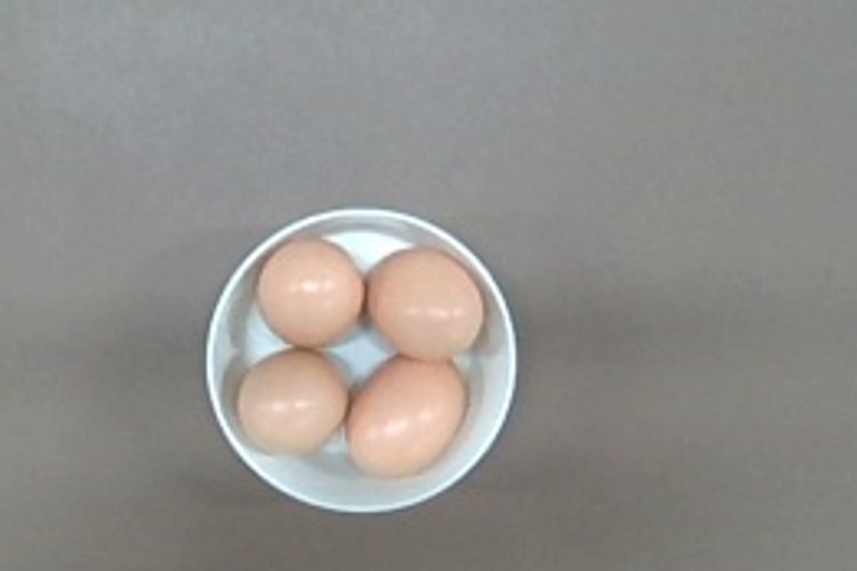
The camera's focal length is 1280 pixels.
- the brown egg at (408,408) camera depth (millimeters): 491
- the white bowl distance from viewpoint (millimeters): 503
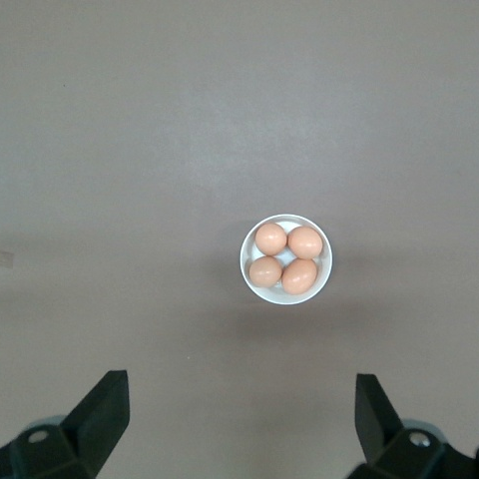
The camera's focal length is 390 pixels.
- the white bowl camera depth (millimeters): 515
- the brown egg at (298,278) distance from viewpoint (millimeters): 503
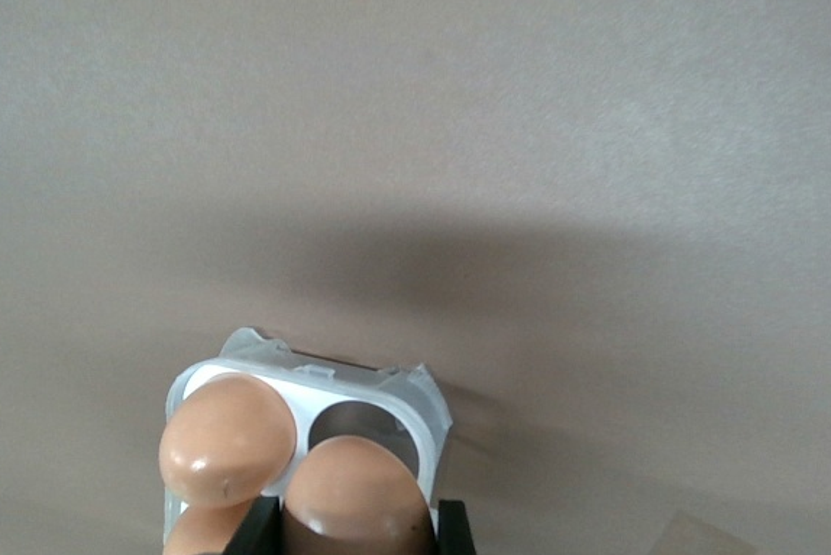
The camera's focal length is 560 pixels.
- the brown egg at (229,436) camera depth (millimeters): 181
